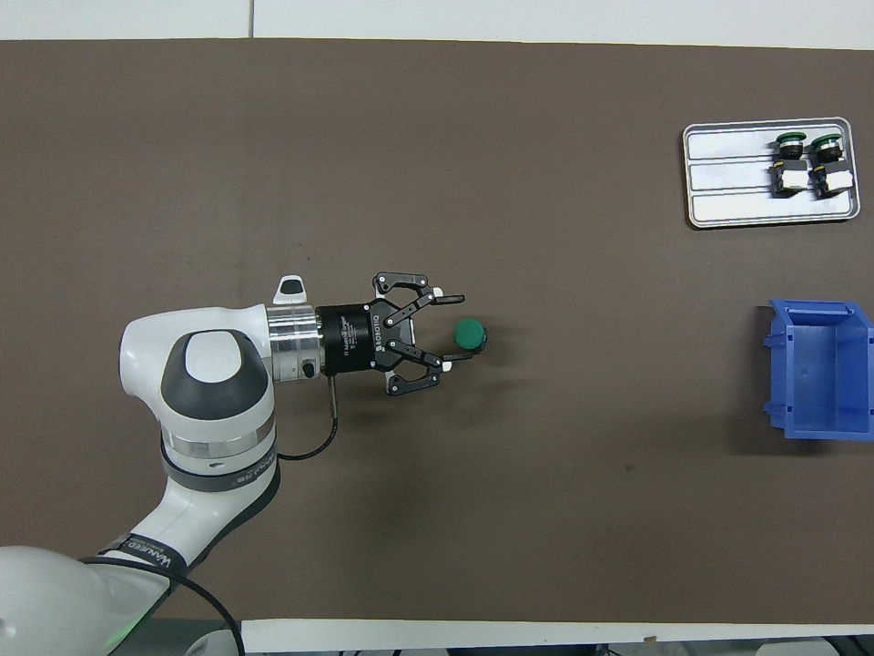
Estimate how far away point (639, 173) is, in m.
0.875
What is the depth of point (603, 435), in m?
0.842
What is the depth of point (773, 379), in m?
0.833
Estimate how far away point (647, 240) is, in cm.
87.1
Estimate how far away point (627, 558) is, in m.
0.826
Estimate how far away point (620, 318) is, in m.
0.854
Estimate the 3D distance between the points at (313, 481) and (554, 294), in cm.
41.1
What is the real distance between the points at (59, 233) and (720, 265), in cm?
91.6
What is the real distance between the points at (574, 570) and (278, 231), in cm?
60.9
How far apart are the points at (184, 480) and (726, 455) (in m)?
0.648
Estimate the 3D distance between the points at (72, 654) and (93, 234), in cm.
65.7
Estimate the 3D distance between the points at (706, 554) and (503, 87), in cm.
69.7
